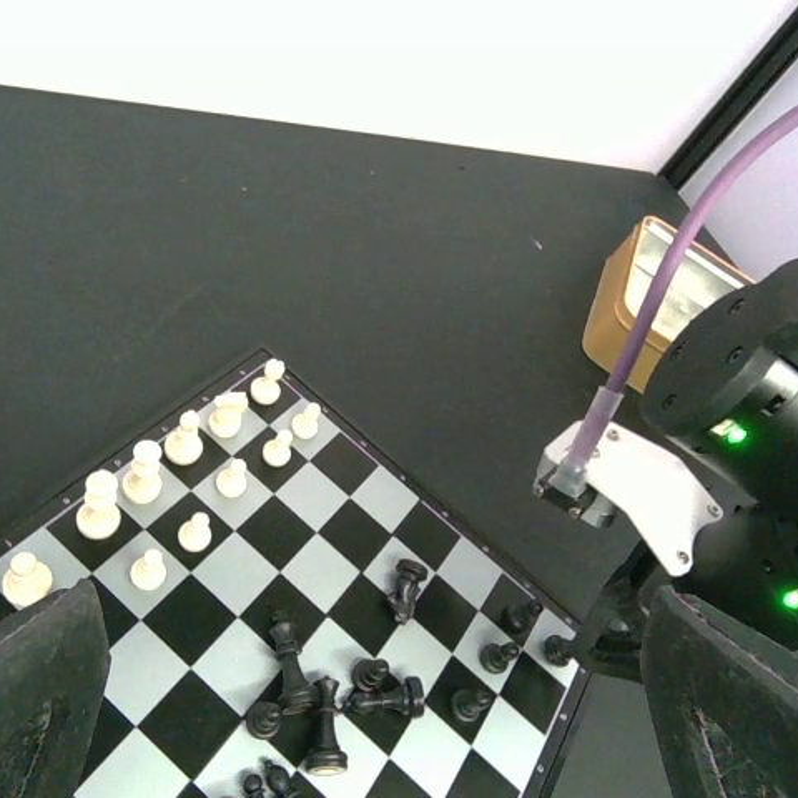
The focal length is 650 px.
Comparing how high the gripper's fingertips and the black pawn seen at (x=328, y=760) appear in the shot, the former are higher.
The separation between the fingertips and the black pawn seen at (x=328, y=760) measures 215 mm.
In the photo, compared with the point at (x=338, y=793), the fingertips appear higher.
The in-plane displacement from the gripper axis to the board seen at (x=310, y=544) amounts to 37 mm left and 147 mm down.
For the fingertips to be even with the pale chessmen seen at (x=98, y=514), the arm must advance 176 mm.
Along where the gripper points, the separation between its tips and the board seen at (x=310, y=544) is 209 mm.
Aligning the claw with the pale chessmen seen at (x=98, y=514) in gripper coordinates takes 131 mm left and 106 mm down.
